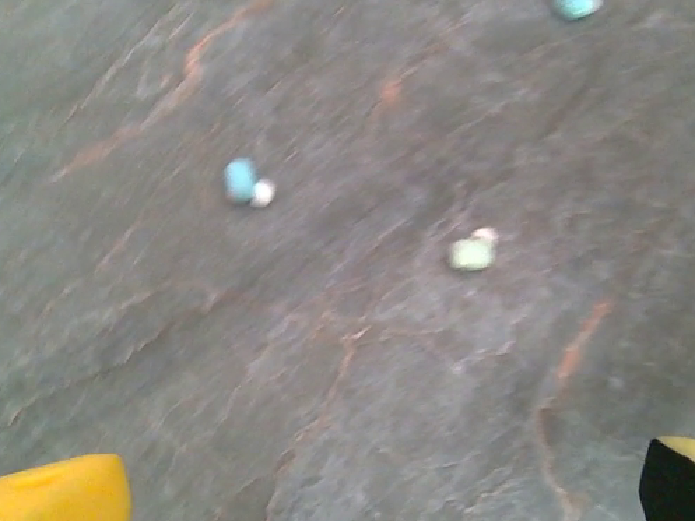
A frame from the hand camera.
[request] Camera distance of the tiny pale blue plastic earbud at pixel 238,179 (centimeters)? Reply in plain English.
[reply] The range from the camera to the tiny pale blue plastic earbud at pixel 238,179 is 27 centimeters.
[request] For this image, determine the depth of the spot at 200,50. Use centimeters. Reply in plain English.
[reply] The depth of the spot at 200,50 is 32 centimeters.
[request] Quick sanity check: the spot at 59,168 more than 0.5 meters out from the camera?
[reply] No
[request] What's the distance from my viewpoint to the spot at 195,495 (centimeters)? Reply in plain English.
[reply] From the lens, the spot at 195,495 is about 23 centimeters away.
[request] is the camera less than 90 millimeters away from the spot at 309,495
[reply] No
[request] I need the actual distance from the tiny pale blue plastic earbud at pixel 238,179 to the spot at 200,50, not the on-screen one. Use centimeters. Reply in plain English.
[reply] The distance of the tiny pale blue plastic earbud at pixel 238,179 from the spot at 200,50 is about 10 centimeters.
